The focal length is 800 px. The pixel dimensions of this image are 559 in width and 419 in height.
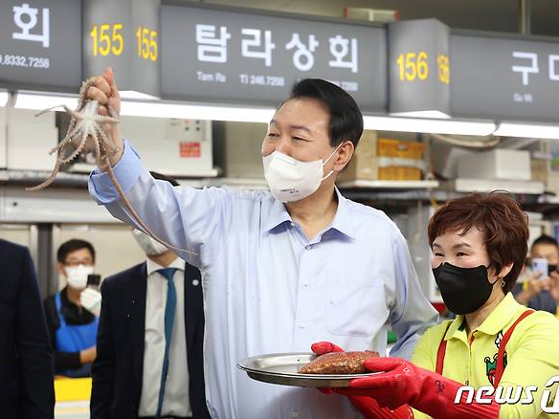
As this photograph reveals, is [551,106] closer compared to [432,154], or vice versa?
[551,106]

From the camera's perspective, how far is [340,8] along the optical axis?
5915mm

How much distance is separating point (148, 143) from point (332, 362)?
4.28 meters

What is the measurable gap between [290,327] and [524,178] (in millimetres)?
5039

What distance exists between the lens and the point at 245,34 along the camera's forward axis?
3399mm

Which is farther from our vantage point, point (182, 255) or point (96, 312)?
point (96, 312)

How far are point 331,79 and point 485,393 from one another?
6.48 ft

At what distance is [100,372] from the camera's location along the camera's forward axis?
339 cm

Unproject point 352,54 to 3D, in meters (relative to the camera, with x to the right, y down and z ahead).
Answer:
(0.33, -0.70, 3.61)

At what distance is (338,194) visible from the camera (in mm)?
2342

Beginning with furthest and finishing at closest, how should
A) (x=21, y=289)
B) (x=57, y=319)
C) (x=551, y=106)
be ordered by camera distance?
1. (x=57, y=319)
2. (x=551, y=106)
3. (x=21, y=289)

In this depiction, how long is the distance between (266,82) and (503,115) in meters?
1.15

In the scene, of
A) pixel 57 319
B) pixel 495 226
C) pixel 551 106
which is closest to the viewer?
pixel 495 226

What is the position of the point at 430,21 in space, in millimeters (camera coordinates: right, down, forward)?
(680, -849, 3634)

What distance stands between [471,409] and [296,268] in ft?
1.99

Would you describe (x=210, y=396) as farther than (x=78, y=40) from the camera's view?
No

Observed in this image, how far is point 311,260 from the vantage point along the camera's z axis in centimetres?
216

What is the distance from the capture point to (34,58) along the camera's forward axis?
3.07m

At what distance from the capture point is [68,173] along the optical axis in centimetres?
573

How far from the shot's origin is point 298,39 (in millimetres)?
3513

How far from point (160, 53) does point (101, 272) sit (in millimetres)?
3045

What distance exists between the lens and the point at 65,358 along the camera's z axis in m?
5.22

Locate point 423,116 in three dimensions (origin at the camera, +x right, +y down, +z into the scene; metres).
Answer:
(0.66, -0.43, 3.68)
